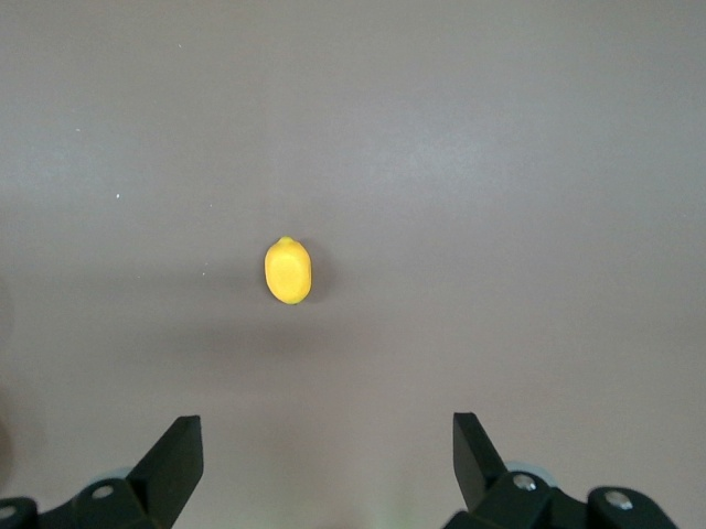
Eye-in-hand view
Quick check: width of the lemon located at <288, 261>? Use inches. Roughly is fine. 2 inches
I'd like the real length of the lemon located at <288, 261>, please. Use inches. Roughly is fine. 3 inches
What is the depth value of the lemon located at <288, 261>? Use inches. Roughly is fine. 21 inches
